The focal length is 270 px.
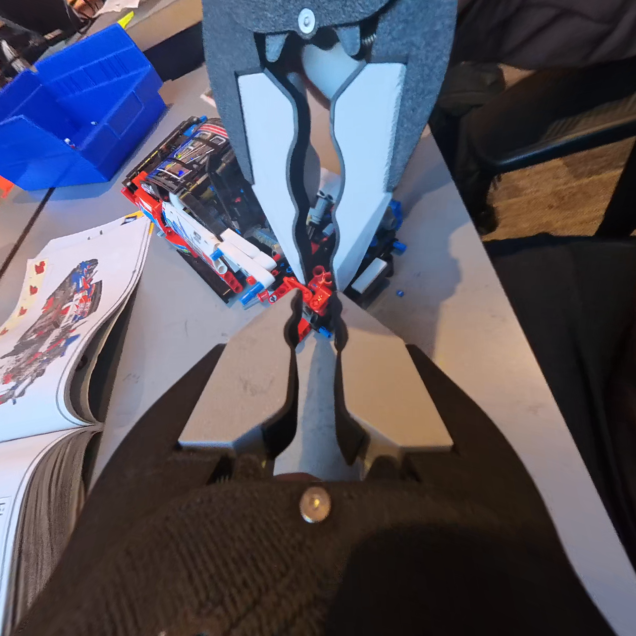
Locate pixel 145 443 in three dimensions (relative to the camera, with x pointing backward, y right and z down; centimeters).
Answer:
(-6.4, -4.1, 3.0)

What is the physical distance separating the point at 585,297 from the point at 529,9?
19.5 centimetres

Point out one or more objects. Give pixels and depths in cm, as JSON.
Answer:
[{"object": "pale grey tabletop", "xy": [447, 344], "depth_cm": 15.4}, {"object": "open instruction booklet", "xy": [61, 309], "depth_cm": 28.7}]

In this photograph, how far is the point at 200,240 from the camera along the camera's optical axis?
0.194m

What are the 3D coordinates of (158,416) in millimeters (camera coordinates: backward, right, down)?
(-70, -42, 26)

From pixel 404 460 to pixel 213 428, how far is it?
0.047 metres

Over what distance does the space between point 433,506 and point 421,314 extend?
0.428 ft

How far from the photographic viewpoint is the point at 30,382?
0.202 m

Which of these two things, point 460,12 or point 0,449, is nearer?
point 460,12

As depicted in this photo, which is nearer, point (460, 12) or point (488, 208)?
point (460, 12)

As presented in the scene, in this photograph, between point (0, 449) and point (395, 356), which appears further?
point (0, 449)

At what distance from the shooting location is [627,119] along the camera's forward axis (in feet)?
0.567

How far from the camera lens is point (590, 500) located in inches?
4.31

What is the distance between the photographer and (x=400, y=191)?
21.5cm

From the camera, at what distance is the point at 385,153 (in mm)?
107

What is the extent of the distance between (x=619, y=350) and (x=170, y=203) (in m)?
0.363

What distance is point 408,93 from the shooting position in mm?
94

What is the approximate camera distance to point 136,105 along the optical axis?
0.414 m
